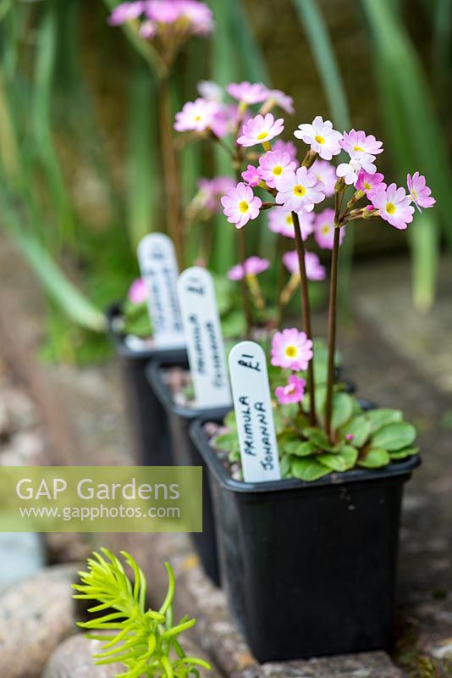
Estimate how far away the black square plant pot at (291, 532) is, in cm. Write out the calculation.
Opposite edges: (192, 424), (387, 648)
Actual size: about 13.2 cm
Apparent size = sqrt((387 - 192)^2 + (648 - 424)^2) = 297 px
Focal length: about 1590 px
Depth = focal length * actual size / apparent size = 1590 * 13.2 / 297 = 70.7 cm
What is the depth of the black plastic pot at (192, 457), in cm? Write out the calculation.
Opposite edges: (156, 360), (219, 586)
Actual size: about 11.7 cm
Apparent size = sqrt((219 - 156)^2 + (586 - 360)^2) = 235 px
Depth = focal length * actual size / apparent size = 1590 * 11.7 / 235 = 79.2 cm
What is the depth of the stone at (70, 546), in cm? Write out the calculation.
Opposite edges: (44, 549), (92, 545)
Actual size: about 3.0 cm
Apparent size = sqrt((92 - 44)^2 + (549 - 545)^2) = 48 px
Depth = focal length * actual size / apparent size = 1590 * 3.0 / 48 = 99.4 cm
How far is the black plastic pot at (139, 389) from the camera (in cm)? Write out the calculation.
Opposite edges: (122, 304), (154, 465)
Actual size: about 9.2 cm
Apparent size = sqrt((154 - 122)^2 + (465 - 304)^2) = 164 px
Depth = focal length * actual size / apparent size = 1590 * 9.2 / 164 = 89.2 cm
